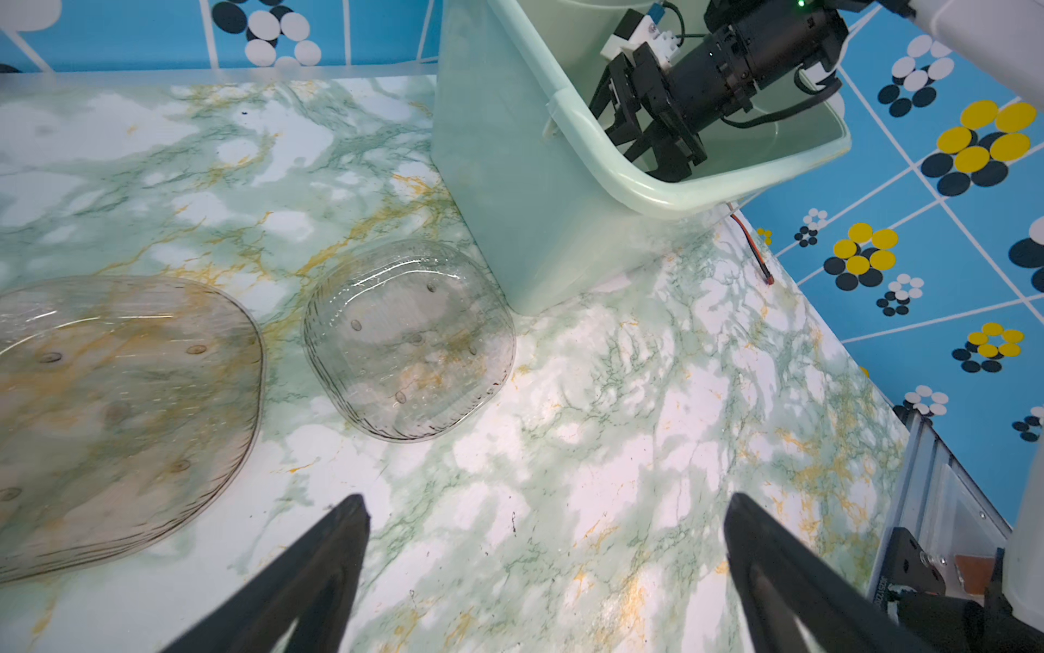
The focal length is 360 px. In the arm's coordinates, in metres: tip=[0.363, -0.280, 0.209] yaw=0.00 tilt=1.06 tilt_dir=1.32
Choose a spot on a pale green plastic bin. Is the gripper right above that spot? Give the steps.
Pale green plastic bin: pixel (567, 216)
Going straight down, the gripper lands at: (422, 530)
Gap right in the image: about 0.040 m
Gap up in the image: about 0.156 m
Image right, in the arm's axes = (cos(yaw), sin(yaw)) = (cos(0.00), sin(0.00)) = (1.000, 0.000)
Image up, in the arm's axes = (-sin(yaw), cos(yaw)) = (0.000, 1.000)
Move = gap right * image right + gap up * image up = 0.040 * (1.000, 0.000) + 0.156 * (0.000, 1.000) = (0.040, 0.156) m
Goal = tip + move = (0.363, -0.280) + (0.040, 0.156) = (0.403, -0.124) m
Length of the move = sqrt(0.040^2 + 0.156^2) = 0.161 m
Lined up (within 0.02 m)? 0.161 >= 0.02, so no
